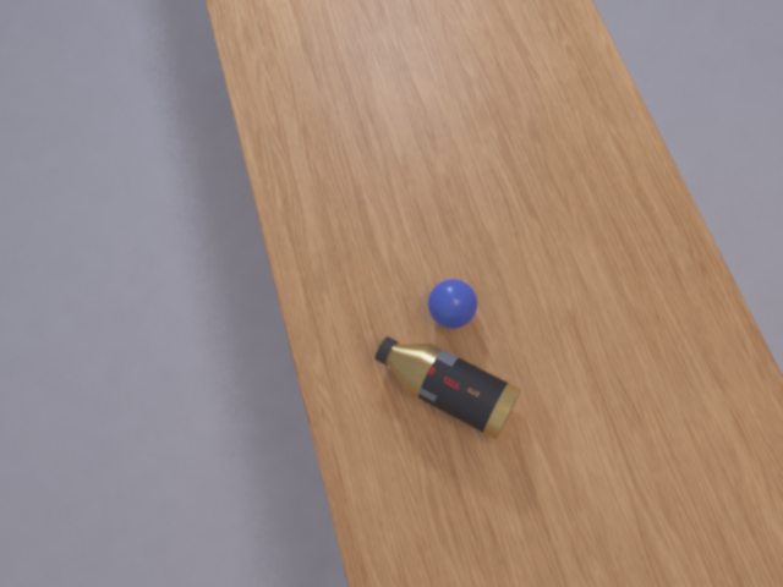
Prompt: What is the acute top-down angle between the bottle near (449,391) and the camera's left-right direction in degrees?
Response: 29

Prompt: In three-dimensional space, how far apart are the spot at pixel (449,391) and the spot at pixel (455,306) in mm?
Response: 95

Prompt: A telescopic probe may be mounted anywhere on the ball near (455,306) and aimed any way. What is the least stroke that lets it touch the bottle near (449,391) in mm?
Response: 25

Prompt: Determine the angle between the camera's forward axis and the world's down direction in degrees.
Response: 20

